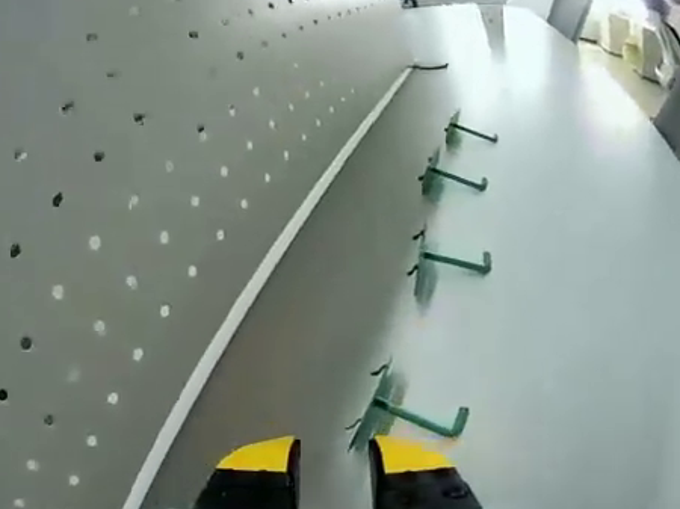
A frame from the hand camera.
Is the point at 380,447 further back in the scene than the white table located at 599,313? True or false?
false
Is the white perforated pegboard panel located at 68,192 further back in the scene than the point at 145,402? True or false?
false
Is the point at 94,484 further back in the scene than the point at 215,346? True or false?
false
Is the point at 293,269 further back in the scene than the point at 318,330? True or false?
true
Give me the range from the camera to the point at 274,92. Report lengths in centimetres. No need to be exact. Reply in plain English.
Estimated at 19 centimetres.
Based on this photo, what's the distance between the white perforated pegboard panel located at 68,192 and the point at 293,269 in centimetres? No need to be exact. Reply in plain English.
Around 14 centimetres, point to point.
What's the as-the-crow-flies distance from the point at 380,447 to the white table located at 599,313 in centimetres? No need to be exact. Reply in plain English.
They're about 13 centimetres apart.
